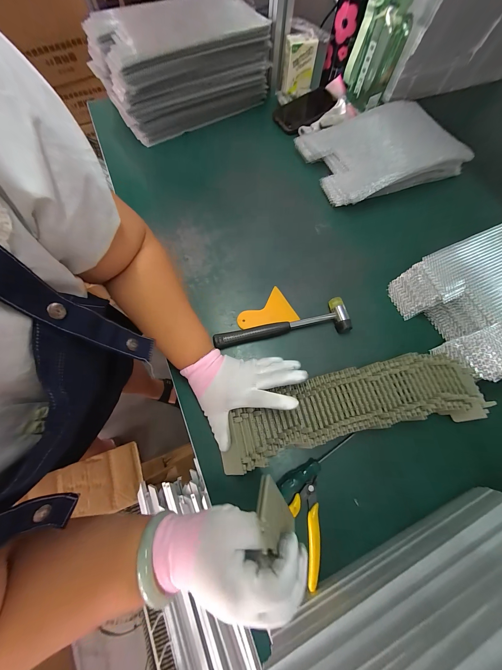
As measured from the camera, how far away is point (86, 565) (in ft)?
0.76

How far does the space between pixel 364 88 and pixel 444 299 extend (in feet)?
1.89

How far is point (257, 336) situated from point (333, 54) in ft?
2.32

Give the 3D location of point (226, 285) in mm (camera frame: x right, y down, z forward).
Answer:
(-46, -94, 437)

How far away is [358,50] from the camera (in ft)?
1.66

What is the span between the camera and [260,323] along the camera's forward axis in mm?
410

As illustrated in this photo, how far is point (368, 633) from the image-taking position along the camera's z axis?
0.727 ft

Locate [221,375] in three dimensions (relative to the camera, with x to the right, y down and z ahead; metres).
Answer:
(-0.042, 0.056, 0.326)

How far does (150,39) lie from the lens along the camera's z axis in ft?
1.63

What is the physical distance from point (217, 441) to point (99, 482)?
37.9cm

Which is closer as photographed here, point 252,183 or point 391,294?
point 391,294

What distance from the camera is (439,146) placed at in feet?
1.58

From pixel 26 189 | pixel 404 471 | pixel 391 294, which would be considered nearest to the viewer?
pixel 26 189

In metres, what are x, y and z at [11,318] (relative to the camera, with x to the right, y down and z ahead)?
(-0.175, -0.012, 0.170)

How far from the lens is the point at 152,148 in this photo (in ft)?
1.76

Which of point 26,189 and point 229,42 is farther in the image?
point 229,42

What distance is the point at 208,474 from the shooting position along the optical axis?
0.34m

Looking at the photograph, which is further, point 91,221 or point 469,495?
point 469,495

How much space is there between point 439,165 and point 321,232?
28.7 cm

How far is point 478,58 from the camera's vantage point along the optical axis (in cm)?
60.6

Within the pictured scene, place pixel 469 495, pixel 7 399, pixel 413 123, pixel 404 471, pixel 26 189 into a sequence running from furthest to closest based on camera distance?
pixel 413 123, pixel 404 471, pixel 469 495, pixel 7 399, pixel 26 189

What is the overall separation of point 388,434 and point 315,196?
20.17 inches

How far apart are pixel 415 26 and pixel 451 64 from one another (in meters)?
0.16
